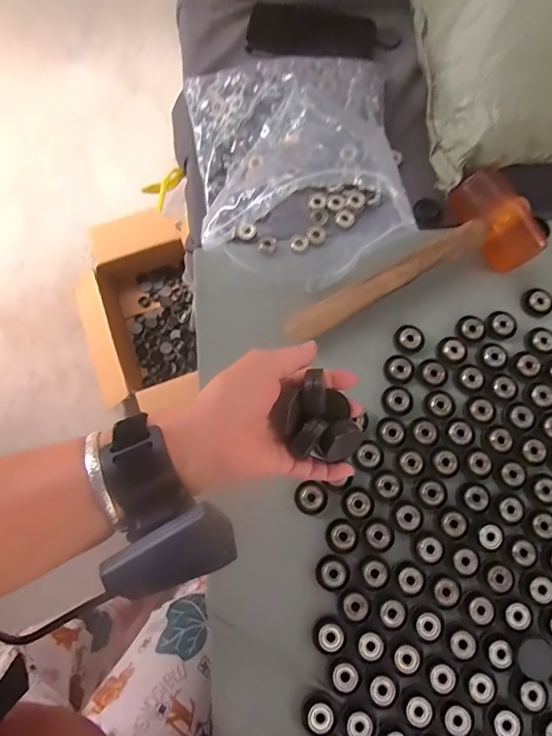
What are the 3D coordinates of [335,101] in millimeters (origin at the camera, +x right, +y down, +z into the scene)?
(69, -308, 487)

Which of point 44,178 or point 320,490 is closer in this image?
point 320,490

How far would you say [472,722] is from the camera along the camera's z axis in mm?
373

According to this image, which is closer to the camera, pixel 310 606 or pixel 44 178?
pixel 310 606

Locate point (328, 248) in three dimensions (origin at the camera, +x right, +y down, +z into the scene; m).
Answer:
(0.061, -0.139, 0.487)

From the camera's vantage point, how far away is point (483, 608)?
38.9 centimetres

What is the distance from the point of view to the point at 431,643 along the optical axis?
0.387 m

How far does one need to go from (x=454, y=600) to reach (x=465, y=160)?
444 mm

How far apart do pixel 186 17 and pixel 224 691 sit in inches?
31.83

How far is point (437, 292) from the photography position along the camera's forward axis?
47.5 cm

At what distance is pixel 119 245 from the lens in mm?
1161

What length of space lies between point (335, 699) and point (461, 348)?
1.169 feet

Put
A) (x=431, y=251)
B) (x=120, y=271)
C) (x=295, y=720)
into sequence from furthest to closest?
(x=120, y=271)
(x=431, y=251)
(x=295, y=720)

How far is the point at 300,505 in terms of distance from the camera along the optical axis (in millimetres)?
411

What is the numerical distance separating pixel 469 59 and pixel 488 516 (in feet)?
1.522

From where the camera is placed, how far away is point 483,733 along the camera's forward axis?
37.0cm

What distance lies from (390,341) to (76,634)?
0.546 metres

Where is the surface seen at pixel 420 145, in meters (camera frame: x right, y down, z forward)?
(0.181, -0.278, 0.525)

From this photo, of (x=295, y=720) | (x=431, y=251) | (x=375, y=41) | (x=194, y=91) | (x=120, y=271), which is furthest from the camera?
(x=120, y=271)

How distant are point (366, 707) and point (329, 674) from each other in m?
0.041

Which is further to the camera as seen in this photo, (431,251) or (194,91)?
(194,91)

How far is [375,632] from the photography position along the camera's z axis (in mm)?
385

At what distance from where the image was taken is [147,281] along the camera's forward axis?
4.011 feet
